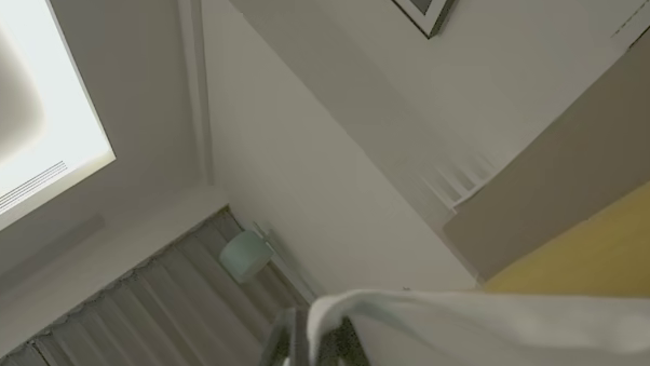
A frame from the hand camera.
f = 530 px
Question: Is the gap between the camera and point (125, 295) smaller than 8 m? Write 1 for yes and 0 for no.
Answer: 1

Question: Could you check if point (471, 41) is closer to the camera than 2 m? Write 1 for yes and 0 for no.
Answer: 1

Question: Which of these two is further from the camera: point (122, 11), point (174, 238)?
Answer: point (174, 238)

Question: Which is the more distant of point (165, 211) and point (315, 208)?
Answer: point (165, 211)

